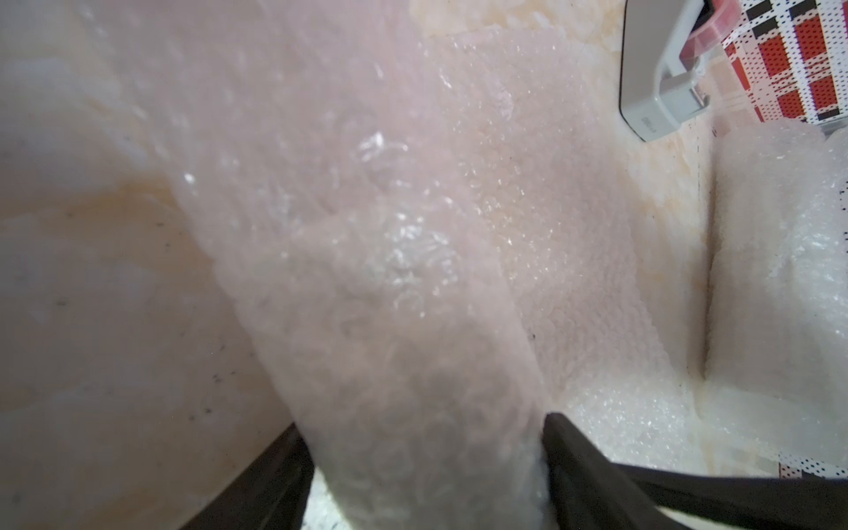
Along the approach direction, how far must the gripper still advance to reach the grey tape dispenser at (661, 82)?
Answer: Approximately 0.187 m.
How far above or below the gripper's pointing line does the grey tape dispenser at (661, 82) sit in the in-hand camera?
Answer: Up 0.100 m.
For alignment with the grey tape dispenser at (661, 82), is a left correction of the hand required? (yes/no)
Answer: No.
